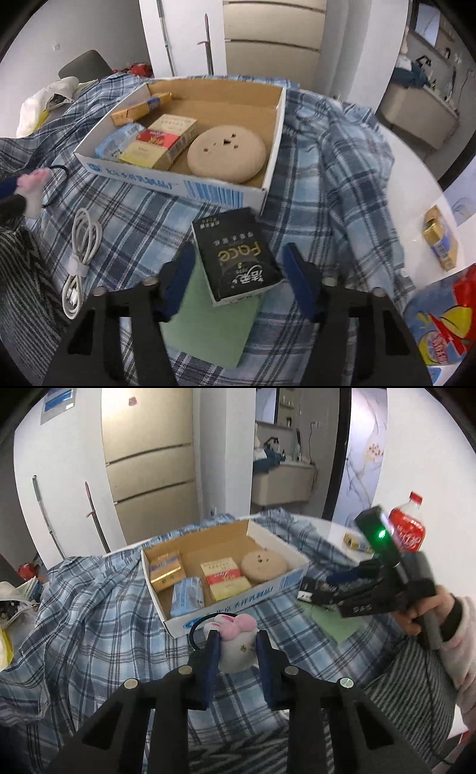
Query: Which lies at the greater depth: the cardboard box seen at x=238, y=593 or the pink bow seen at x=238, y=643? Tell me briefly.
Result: The cardboard box is deeper.
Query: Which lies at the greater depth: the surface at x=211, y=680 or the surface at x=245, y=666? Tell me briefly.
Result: The surface at x=245, y=666 is deeper.
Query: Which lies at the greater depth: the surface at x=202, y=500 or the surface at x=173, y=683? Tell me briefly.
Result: The surface at x=202, y=500 is deeper.
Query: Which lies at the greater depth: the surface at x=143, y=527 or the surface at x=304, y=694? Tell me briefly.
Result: The surface at x=143, y=527 is deeper.
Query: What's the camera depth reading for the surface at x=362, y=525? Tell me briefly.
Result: Close to 0.143 m.
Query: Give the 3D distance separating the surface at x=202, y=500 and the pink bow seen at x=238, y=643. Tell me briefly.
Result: They're about 1.744 m apart.
